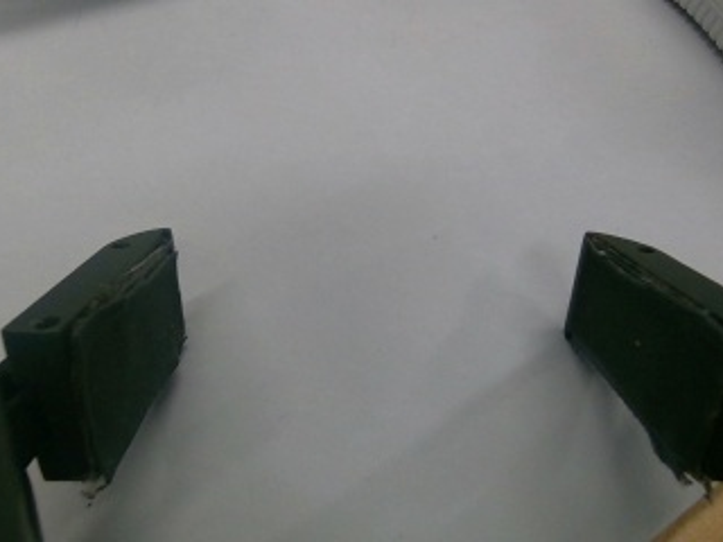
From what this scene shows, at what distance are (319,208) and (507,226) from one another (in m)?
0.046

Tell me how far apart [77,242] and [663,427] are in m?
0.117

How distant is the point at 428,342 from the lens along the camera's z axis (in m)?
0.103

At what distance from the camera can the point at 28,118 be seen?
0.444 ft

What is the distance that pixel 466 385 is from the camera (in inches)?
3.86

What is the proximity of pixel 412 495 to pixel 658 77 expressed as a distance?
5.98 inches

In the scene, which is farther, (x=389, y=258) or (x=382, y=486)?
(x=389, y=258)

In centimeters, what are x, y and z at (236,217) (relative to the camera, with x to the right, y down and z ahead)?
(-3.1, -1.3, 11.9)

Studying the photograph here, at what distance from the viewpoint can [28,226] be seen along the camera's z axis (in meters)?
0.114

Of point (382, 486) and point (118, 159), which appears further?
point (118, 159)

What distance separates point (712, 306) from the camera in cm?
6.2

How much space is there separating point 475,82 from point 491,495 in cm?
12.0

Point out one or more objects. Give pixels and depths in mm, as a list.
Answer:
- bare white mat [340,204]: 123 mm

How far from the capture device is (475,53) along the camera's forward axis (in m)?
0.163

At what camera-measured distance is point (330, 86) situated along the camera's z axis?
0.149m

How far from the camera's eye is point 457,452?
9.1 cm

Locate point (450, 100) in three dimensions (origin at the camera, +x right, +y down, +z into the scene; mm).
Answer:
(27, -51, 148)

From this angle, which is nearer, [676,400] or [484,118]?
[676,400]
